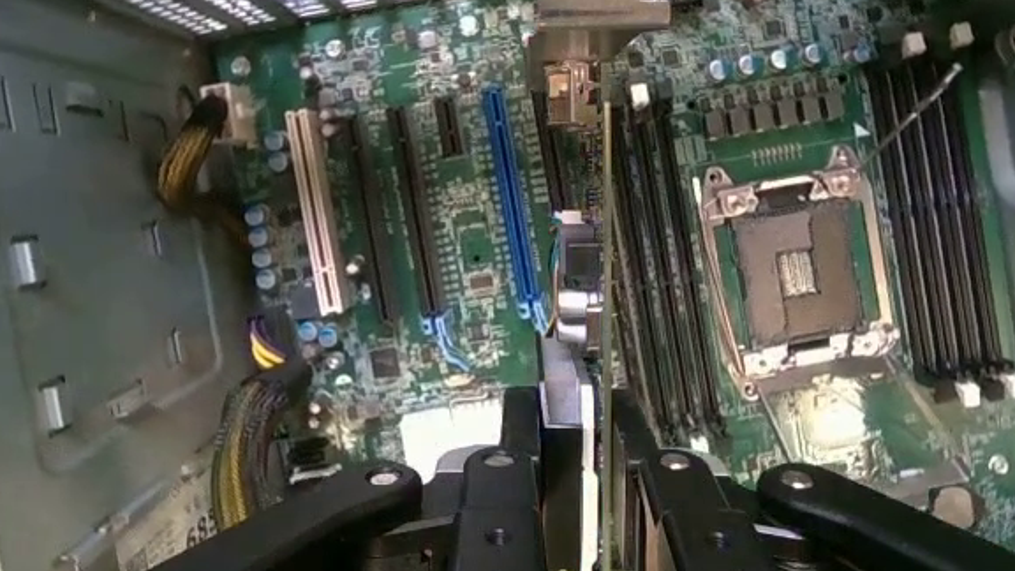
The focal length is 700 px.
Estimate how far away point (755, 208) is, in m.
0.295
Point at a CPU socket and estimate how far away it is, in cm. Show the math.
Location: (779, 237)
Endpoints: (781, 178), (813, 371)
Size in pixels = sqrt((813 - 781)**2 + (371 - 178)**2) = 196 px
Physical size ~ 8.3 cm
Depth = focal length * physical size / size in pixels = 700 * 8.3 / 196 = 29.6 cm
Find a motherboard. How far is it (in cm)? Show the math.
Location: (811, 307)
Endpoints: (265, 323), (993, 204)
Size in pixels = sqrt((993 - 265)**2 + (323 - 204)**2) = 738 px
Physical size ~ 31.2 cm
Depth = focal length * physical size / size in pixels = 700 * 31.2 / 738 = 29.6 cm
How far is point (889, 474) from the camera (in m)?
0.299
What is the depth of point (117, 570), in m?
0.192
